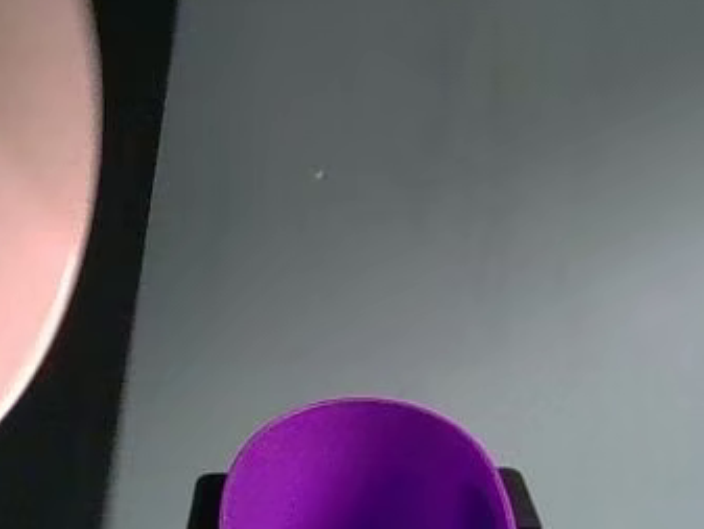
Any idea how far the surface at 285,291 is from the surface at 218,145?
15.4 cm
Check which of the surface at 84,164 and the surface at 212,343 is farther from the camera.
the surface at 212,343
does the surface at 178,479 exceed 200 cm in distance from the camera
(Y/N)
N
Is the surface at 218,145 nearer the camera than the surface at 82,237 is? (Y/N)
N
